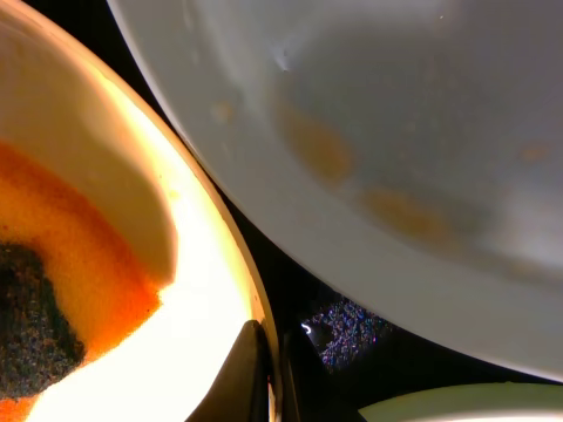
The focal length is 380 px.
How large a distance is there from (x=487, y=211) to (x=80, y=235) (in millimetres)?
89

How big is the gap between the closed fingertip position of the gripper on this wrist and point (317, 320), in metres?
0.016

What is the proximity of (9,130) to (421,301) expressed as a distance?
4.00 inches

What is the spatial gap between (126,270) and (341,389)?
0.067 m

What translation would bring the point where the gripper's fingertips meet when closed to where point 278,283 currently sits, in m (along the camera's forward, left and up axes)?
(0.002, -0.004, 0.016)

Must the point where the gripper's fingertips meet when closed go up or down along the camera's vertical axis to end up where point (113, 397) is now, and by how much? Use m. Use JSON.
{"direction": "down", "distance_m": 0.024}

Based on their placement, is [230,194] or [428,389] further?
[428,389]

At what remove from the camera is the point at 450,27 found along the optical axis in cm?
7.1

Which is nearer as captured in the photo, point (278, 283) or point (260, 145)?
point (260, 145)

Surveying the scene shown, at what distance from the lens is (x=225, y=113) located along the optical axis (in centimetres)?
7.2

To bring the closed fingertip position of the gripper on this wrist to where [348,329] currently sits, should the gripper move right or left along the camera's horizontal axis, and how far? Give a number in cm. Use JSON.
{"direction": "right", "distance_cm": 2.3}

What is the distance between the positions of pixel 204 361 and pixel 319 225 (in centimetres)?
5.5

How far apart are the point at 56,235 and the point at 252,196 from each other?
4.3 centimetres

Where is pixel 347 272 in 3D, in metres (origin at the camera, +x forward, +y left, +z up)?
(0.080, -0.014, -0.013)

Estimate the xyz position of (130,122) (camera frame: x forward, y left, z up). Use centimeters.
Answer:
(8.3, 3.4, 2.0)

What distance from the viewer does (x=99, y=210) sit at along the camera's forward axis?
90 millimetres

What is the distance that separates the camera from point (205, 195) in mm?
86

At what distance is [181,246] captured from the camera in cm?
9.2

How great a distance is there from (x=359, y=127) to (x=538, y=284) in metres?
0.053

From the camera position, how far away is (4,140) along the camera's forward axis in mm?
86

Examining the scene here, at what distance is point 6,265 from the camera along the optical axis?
2.65 inches

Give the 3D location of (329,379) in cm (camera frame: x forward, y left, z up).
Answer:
(6.5, -0.8, -2.8)

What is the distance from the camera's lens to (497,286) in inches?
3.40

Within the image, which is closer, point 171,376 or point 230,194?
point 230,194

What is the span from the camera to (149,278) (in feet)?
0.309
